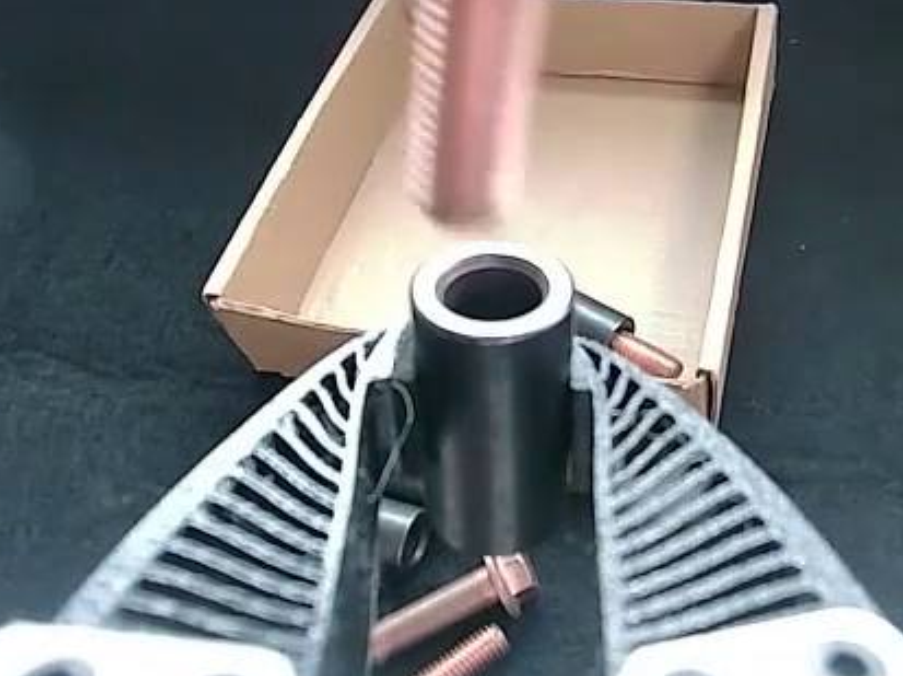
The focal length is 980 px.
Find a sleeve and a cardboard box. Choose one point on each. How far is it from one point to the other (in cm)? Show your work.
Sleeve: pixel (486, 438), depth ~ 11.8 cm
Cardboard box: pixel (742, 173), depth ~ 30.3 cm
Offset across the image ~ 7.7 cm
Depth offset = 30.3 - 11.8 = 18.5 cm
Straight-line distance = sqrt(offset across the image**2 + depth offset**2) = sqrt(7.7**2 + 18.5**2) = 20.0 cm
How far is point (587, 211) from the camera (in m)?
0.35
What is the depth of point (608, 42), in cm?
39.2
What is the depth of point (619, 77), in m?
0.40
